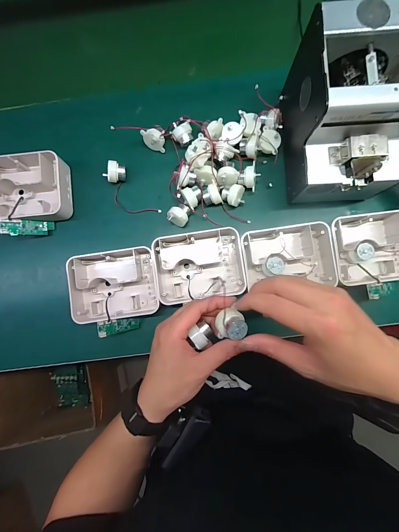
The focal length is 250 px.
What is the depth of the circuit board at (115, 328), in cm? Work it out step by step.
Edge pixels: (97, 331), (140, 323)
Physical size ~ 6.5 cm
Apparent size = sqrt((140 - 97)**2 + (331 - 323)**2) = 44 px
Depth = focal length * physical size / apparent size = 250 * 6.5 / 44 = 36.9 cm
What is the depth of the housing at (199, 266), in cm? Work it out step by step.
Edge pixels: (156, 273), (243, 259)
Physical size ~ 13.4 cm
Apparent size = sqrt((243 - 156)**2 + (273 - 259)**2) = 88 px
Depth = focal length * physical size / apparent size = 250 * 13.4 / 88 = 38.1 cm
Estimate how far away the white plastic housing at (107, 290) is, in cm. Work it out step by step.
Edge pixels: (68, 291), (156, 278)
Physical size ~ 13.4 cm
Apparent size = sqrt((156 - 68)**2 + (291 - 278)**2) = 89 px
Depth = focal length * physical size / apparent size = 250 * 13.4 / 89 = 37.6 cm
